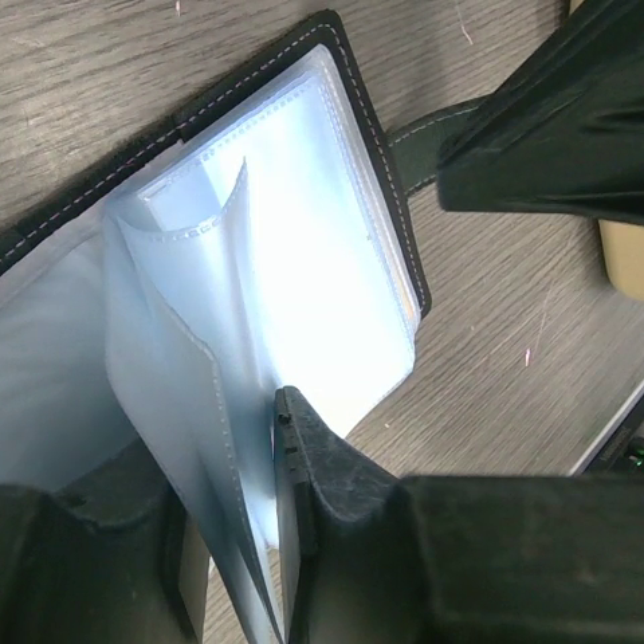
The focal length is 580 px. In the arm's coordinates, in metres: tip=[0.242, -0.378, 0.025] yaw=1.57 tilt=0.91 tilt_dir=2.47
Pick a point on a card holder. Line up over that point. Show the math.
Card holder: pixel (314, 269)
Spot straight below the gripper: (242, 395)
Offset right in the picture ~ 0.017 m
Offset up in the picture ~ 0.032 m
Picture right, in the arm's axes = (cos(yaw), sin(yaw)) = (cos(1.57), sin(1.57)) = (0.001, 1.000)
Picture up, in the arm's axes = (-sin(yaw), cos(yaw)) = (-1.000, 0.001)
Move = offset right * picture right + offset up * picture up = 0.017 * (0.001, 1.000) + 0.032 * (-1.000, 0.001) = (-0.032, 0.017) m
Goal = tip + move = (0.242, -0.378) + (-0.032, 0.017) = (0.210, -0.361) m
Length of the move = sqrt((-0.032)**2 + 0.017**2) = 0.036 m
Lined up before the move (within 0.02 m)? 0.036 >= 0.02, so no
